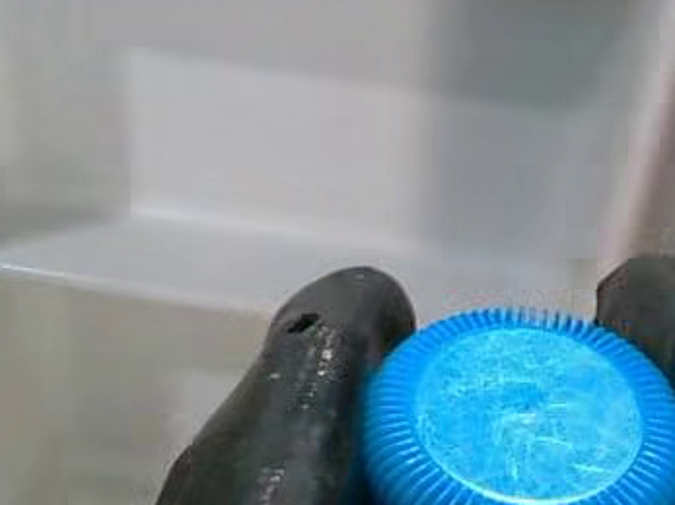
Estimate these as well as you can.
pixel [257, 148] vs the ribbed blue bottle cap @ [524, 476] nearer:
The ribbed blue bottle cap @ [524, 476]
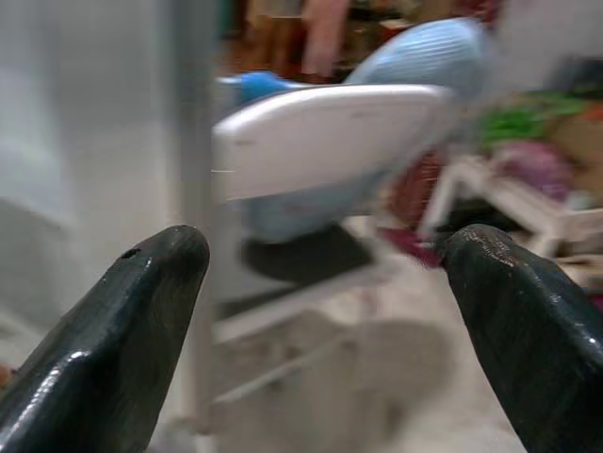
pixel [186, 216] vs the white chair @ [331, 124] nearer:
Pixel [186, 216]
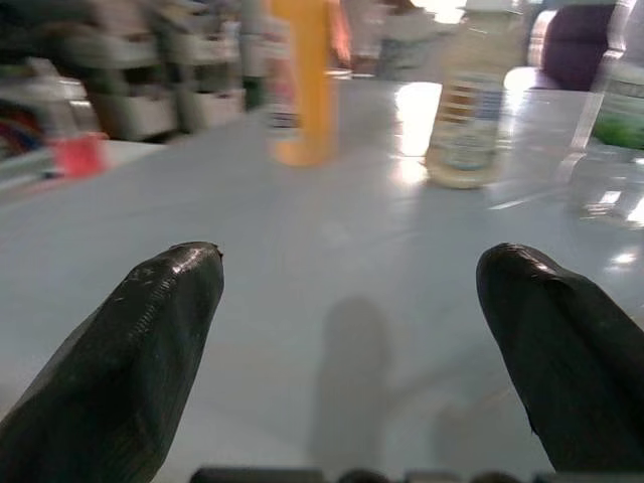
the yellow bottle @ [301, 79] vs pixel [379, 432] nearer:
Pixel [379, 432]
